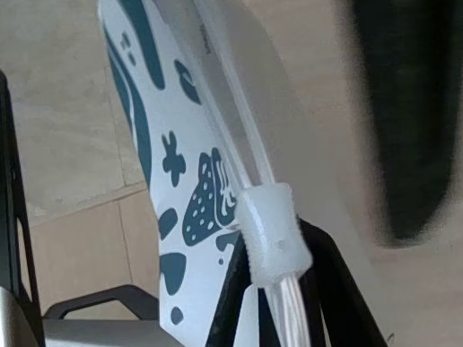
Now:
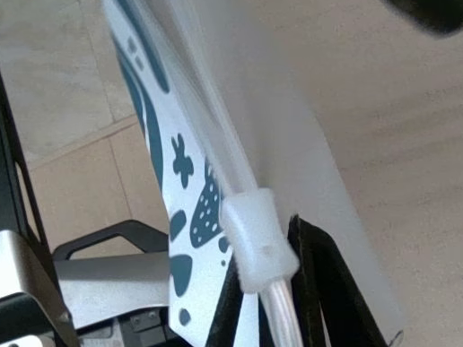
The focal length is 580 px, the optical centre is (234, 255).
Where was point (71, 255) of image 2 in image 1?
[65, 314]
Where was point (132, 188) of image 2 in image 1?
[135, 253]
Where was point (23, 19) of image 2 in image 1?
[49, 81]
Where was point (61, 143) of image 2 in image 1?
[70, 202]
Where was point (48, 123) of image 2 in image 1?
[60, 181]
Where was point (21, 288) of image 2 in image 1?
out of view
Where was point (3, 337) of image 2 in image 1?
out of view
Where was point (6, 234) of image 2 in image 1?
out of view
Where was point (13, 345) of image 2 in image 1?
out of view
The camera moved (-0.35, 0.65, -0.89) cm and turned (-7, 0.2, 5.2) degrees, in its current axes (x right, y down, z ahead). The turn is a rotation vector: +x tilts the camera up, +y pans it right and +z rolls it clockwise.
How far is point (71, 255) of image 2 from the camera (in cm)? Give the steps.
Match in image 1: (65, 314)
Lens distortion: small
Without the rotation = (65, 314) rotated by (7, -0.2, -5.2) degrees = (67, 258)
Parallax in x = 67 - 71 = -4 px, too small to triangulate
Depth ~ 88.2 cm
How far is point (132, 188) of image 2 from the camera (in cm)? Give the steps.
Match in image 1: (135, 253)
Lens distortion: small
Without the rotation = (135, 253) rotated by (7, -0.2, -5.2) degrees = (129, 191)
Parallax in x = 129 - 132 = -3 px, too small to triangulate
Depth ~ 113.1 cm
